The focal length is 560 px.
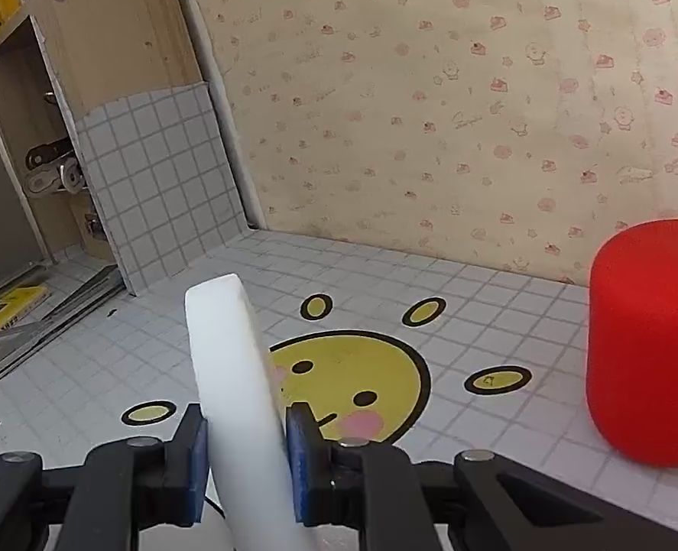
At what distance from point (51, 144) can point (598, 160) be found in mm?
500

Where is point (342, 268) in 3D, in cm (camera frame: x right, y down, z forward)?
(0.3, -0.5, 42.9)

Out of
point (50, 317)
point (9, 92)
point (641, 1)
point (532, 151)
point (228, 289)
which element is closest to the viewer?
point (228, 289)

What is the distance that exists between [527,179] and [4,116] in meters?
0.536

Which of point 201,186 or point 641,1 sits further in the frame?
point 201,186

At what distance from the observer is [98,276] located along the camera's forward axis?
20.91 inches

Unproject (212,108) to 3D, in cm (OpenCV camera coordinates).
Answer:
(-11.1, -15.2, 49.4)

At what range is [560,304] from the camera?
32.5 cm

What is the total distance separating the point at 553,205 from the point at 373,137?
0.452 feet

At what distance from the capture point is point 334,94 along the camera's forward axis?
398 mm

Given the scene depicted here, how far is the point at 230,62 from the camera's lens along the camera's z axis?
45.1 cm

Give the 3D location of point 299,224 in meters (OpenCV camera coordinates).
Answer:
(-0.035, -0.045, 0.505)

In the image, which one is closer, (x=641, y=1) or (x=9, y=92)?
(x=641, y=1)

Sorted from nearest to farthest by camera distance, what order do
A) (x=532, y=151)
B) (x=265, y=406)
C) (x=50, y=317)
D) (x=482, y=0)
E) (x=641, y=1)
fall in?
(x=265, y=406) → (x=641, y=1) → (x=482, y=0) → (x=532, y=151) → (x=50, y=317)

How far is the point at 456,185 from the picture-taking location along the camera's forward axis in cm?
37.4

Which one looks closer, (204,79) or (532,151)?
(532,151)

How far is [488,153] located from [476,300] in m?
0.091

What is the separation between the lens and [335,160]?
0.434 meters

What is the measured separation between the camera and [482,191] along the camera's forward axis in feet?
1.185

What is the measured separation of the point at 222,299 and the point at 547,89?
0.755 ft

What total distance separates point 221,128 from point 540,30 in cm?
31.9

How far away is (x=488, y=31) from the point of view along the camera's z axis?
29.5 cm

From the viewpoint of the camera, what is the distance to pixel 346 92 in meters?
0.391
